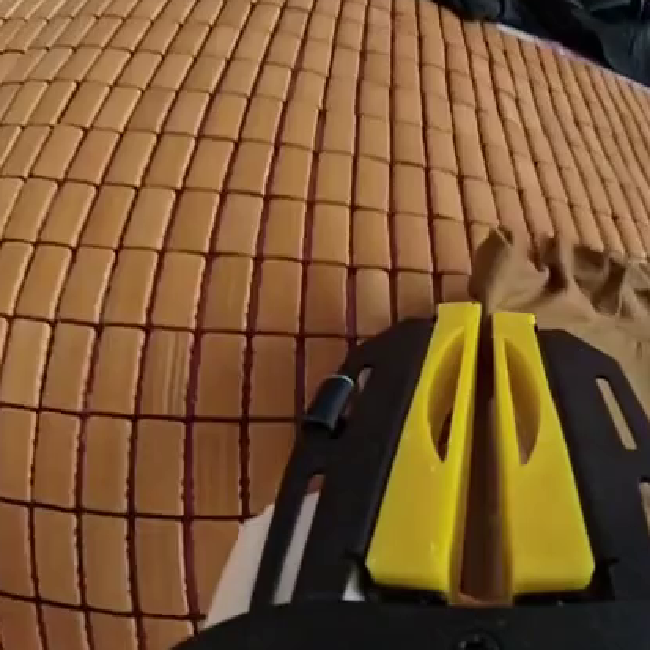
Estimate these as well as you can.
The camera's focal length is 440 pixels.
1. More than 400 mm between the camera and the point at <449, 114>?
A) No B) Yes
A
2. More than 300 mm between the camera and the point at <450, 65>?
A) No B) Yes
A
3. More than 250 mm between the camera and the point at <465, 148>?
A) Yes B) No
B
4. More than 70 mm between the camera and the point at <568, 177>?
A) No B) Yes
B
